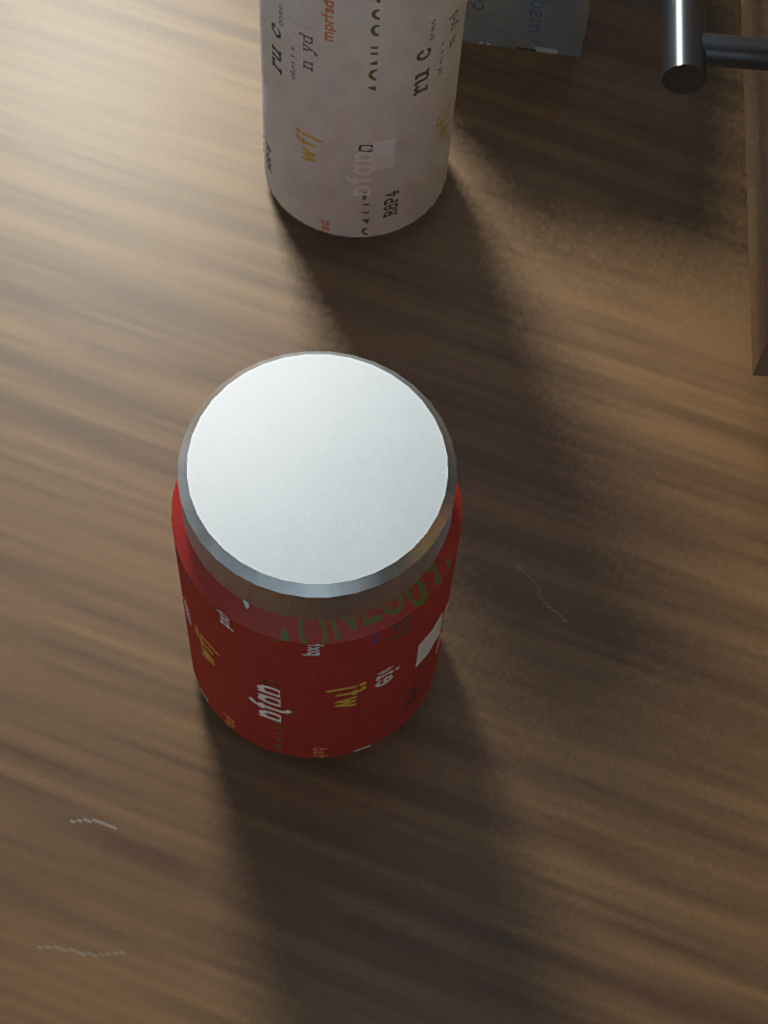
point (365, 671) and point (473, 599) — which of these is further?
point (473, 599)

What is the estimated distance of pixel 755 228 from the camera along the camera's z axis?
0.48 meters

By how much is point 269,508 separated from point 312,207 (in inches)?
6.31

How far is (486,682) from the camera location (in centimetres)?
45.0

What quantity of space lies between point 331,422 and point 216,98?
7.71 inches

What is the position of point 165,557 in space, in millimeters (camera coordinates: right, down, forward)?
(-57, 12, 462)

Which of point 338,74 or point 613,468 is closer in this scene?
point 338,74

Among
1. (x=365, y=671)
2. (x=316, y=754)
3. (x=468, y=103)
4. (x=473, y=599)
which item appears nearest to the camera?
(x=365, y=671)

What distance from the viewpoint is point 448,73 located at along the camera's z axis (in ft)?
1.51

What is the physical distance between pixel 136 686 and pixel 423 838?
0.08 m

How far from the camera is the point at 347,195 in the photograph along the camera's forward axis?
487 mm

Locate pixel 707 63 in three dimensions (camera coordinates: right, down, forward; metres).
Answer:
(0.080, -0.110, 0.439)

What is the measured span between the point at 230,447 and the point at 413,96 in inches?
5.31

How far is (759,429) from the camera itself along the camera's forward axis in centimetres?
48.6

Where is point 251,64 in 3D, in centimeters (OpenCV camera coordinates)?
(-4.0, -13.5, 53.7)

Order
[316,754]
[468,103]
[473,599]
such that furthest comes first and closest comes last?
[468,103]
[473,599]
[316,754]

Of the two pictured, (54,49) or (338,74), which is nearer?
(338,74)

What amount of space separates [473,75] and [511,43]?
0.02 meters

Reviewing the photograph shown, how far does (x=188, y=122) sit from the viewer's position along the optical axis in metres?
0.53

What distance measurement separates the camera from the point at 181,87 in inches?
20.93

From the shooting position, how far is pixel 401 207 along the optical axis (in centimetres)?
49.6

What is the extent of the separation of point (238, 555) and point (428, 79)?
6.28 inches

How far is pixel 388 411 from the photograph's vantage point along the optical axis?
14.61 inches
